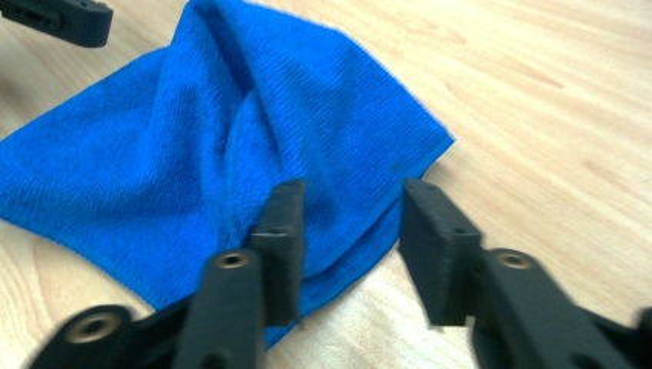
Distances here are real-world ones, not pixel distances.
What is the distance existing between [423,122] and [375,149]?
0.089 feet

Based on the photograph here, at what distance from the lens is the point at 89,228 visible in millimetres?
155

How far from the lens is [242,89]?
170 mm

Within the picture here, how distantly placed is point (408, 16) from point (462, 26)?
0.04 meters

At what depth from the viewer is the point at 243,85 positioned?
17.0cm

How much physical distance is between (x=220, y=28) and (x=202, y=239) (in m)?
0.10

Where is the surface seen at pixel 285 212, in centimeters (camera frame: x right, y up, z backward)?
(-1.0, -0.7, -8.2)

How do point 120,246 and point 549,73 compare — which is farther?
point 549,73

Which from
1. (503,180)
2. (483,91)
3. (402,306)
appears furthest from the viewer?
(483,91)

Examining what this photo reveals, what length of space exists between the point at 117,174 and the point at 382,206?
127mm

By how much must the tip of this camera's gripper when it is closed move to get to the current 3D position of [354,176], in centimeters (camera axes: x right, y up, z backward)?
(0.5, 1.0, -4.7)

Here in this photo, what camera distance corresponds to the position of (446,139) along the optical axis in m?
0.16

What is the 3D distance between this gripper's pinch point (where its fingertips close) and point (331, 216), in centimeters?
4.0

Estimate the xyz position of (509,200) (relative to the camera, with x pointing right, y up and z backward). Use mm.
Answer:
(94, -8, -170)

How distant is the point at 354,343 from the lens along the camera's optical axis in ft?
0.44

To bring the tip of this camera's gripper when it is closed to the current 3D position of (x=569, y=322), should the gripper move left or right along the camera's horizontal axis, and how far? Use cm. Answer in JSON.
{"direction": "right", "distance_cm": 2.8}

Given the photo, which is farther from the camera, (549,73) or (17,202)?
(549,73)

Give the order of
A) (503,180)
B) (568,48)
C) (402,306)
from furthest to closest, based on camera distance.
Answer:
1. (568,48)
2. (503,180)
3. (402,306)

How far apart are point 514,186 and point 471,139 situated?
0.119 ft

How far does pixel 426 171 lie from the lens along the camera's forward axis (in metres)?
0.18

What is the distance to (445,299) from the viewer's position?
7.3cm

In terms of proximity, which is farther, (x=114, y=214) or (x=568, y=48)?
(x=568, y=48)

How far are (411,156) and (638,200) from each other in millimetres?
121

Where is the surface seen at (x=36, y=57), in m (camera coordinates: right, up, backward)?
(-0.212, 0.093, -0.244)

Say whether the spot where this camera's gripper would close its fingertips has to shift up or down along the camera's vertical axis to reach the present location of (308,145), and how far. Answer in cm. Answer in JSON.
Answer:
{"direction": "up", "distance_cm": 2.3}

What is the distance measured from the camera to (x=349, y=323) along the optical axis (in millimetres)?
139

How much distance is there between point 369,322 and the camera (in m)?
0.14
